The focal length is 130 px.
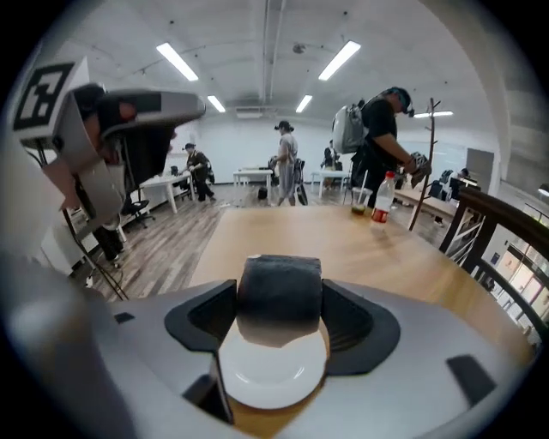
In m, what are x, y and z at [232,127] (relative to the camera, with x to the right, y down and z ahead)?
(-1.943, -3.865, 4.700)

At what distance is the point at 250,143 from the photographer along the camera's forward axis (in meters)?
5.094

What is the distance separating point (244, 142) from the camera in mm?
5049

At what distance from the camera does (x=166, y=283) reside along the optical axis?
1.070 m

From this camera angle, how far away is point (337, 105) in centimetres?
388.8

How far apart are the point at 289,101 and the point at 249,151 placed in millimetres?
2622

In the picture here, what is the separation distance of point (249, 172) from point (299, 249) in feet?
8.960

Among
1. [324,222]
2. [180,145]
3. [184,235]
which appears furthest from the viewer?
[180,145]

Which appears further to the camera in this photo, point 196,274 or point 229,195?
point 229,195

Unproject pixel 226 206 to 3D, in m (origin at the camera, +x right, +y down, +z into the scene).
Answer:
(-1.289, -0.304, 3.158)

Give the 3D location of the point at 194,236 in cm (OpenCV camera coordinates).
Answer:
(-137.6, 29.8, 192.0)

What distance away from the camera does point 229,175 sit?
5579 millimetres

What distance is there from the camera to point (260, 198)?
3.632m

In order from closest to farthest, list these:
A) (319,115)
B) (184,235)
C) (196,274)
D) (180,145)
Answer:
(196,274) → (184,235) → (180,145) → (319,115)

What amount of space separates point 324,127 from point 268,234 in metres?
6.438

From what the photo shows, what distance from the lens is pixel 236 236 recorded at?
0.449 meters

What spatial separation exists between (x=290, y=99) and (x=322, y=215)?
5.539 m

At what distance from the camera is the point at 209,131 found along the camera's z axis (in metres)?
4.657

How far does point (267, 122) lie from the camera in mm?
4740

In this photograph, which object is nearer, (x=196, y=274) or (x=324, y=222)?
(x=196, y=274)

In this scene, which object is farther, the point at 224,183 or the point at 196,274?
the point at 224,183

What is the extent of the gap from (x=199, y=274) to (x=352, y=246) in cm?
45.2

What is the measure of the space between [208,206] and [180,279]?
94.47 inches
